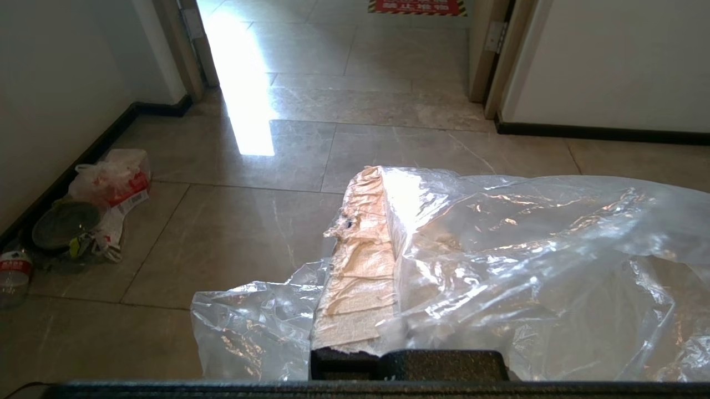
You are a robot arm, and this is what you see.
Operator: Tell me which of the spot at x=317, y=37 and the spot at x=577, y=73 sits nearer to the lens.
[A] the spot at x=317, y=37
[B] the spot at x=577, y=73
Robot: B
Operator: I'd like to know which is nearer the camera: the spot at x=515, y=32 or the spot at x=351, y=40.
[A] the spot at x=515, y=32
[B] the spot at x=351, y=40
Robot: A
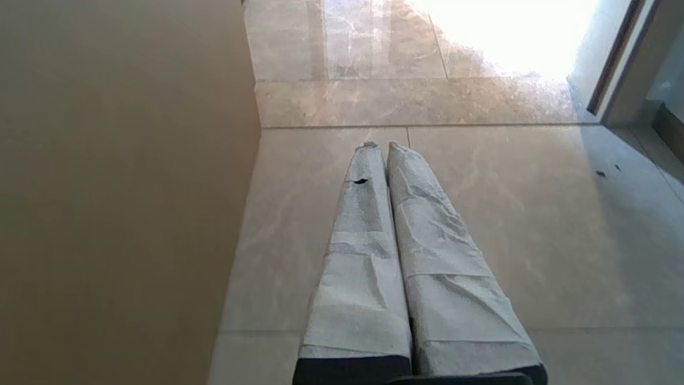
Operator: Tell me which of the spot at x=168, y=358 and the spot at x=607, y=188 sits nearer to the lens.
[A] the spot at x=607, y=188
[B] the spot at x=168, y=358
Robot: B
Operator: I'd like to know which is nearer the camera: the spot at x=20, y=319 or the spot at x=457, y=156.
[A] the spot at x=20, y=319
[B] the spot at x=457, y=156
Robot: A
